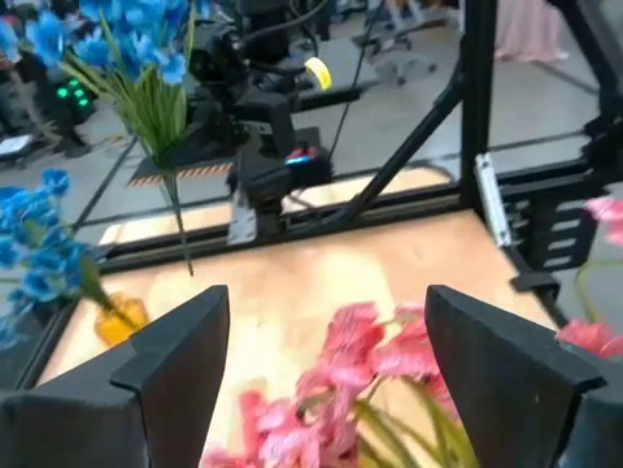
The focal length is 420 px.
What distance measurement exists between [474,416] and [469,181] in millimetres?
706

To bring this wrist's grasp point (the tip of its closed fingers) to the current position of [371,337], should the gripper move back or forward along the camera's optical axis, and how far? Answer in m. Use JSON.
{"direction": "forward", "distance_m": 0.020}

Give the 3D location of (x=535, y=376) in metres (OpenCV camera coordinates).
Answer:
(0.035, 0.023, 0.068)

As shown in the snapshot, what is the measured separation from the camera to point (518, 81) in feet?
11.328

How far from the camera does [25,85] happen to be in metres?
3.744

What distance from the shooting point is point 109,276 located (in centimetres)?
77.5

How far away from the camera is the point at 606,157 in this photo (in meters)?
0.747

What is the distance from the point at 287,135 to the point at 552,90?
3463 millimetres

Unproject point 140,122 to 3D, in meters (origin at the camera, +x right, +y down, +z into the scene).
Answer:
(-0.152, -0.099, 0.368)

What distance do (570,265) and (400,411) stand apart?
55.4 cm

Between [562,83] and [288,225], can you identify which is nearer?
[288,225]

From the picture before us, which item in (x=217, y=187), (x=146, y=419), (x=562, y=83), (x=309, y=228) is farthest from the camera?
(x=562, y=83)

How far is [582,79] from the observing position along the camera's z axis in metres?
3.262

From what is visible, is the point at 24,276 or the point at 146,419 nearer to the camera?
the point at 146,419

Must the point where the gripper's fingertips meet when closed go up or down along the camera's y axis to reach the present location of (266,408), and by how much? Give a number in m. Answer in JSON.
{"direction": "down", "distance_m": 0.049}

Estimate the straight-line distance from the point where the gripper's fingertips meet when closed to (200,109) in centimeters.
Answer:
34.8

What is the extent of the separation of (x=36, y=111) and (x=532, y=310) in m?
4.582

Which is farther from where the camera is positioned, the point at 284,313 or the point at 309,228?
the point at 309,228

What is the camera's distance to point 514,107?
3.093 meters

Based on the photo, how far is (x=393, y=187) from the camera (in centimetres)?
85.0

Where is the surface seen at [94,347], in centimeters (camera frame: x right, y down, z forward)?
(-33.8, 17.6, 63.1)

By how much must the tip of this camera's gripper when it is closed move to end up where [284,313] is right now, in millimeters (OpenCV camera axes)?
(-45, 100, 523)

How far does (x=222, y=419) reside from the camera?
1.654 feet

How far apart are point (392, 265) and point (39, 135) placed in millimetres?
4372

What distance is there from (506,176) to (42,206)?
750 mm

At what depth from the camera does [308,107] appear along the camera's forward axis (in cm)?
129.7

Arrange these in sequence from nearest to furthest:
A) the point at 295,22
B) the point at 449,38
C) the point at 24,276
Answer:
the point at 24,276 → the point at 295,22 → the point at 449,38
